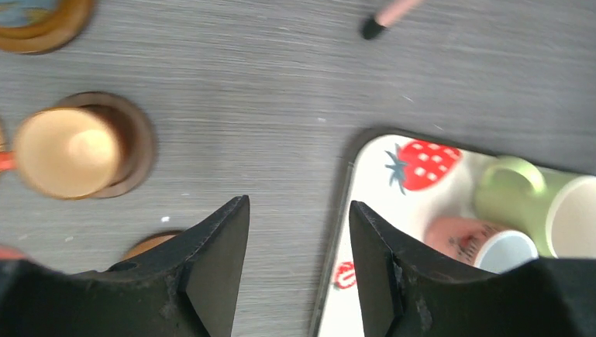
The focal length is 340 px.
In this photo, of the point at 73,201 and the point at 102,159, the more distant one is the point at 73,201.
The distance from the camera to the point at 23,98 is 27.2 cm.
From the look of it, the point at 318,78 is 32.3 cm from the camera.
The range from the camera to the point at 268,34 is 30.7 cm.
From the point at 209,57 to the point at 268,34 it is 5.8 cm.
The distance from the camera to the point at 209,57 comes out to 29.9 cm.
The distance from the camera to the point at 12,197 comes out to 27.9 cm.
